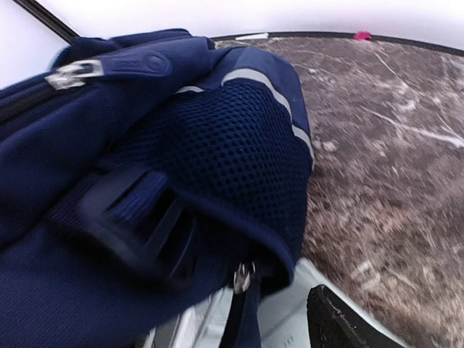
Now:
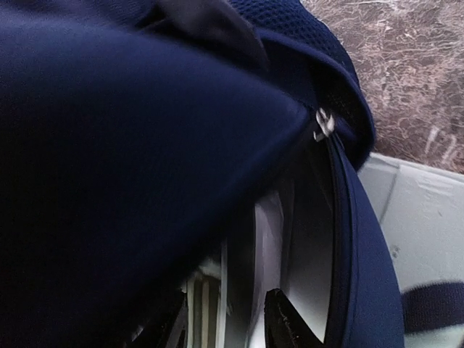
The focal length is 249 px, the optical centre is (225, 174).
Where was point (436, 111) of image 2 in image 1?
[378, 250]
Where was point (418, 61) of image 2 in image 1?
[389, 200]
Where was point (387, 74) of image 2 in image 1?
[357, 198]
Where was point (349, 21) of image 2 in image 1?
[354, 127]
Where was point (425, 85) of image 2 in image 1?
[381, 224]
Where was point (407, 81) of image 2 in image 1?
[369, 213]
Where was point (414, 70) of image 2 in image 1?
[380, 207]
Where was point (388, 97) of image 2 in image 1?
[346, 219]
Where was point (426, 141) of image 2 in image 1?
[355, 269]
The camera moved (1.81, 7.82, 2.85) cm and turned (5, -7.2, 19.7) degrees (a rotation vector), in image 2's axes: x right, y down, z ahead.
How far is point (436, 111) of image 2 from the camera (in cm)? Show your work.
In image 1: (378, 250)
Lens distortion: too large to triangulate
Depth ≈ 13.8 cm
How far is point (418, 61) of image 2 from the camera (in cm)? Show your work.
In image 1: (389, 200)
Lens distortion: too large to triangulate
Depth ≈ 15.0 cm
